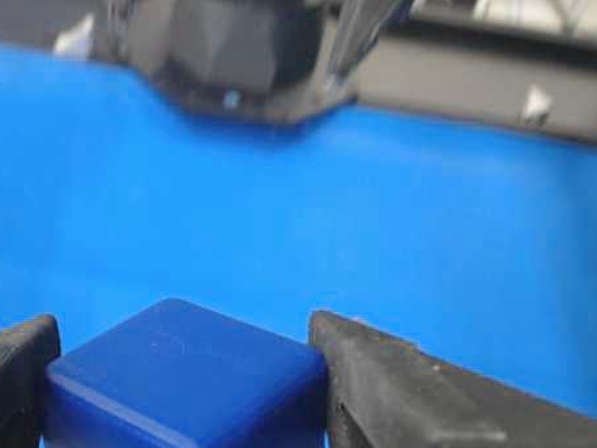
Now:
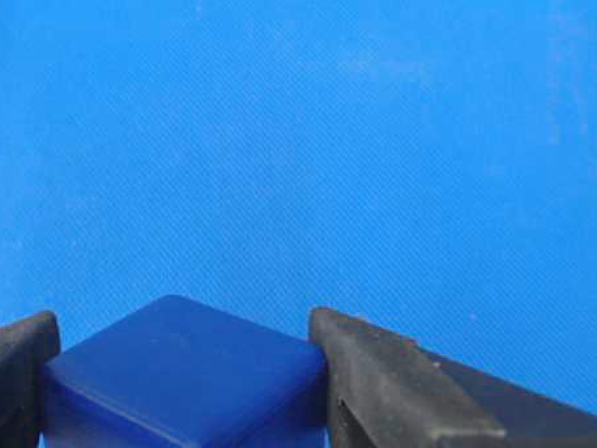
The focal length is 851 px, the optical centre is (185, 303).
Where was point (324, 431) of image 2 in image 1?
on the gripper
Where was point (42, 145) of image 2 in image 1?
hidden
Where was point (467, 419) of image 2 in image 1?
on the gripper
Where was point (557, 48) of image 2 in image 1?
hidden
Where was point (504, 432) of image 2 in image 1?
on the gripper
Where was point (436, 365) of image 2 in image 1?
on the gripper
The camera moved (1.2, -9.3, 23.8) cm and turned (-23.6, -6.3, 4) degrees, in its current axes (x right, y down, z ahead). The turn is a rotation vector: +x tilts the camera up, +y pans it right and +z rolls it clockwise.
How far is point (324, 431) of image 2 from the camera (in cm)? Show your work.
Same point in image 1: it moves with the camera, so can't triangulate
Depth by eye ≈ 14.2 cm
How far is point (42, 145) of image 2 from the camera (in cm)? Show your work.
Same point in image 1: hidden, so can't triangulate
Depth by eye ≈ 23.8 cm
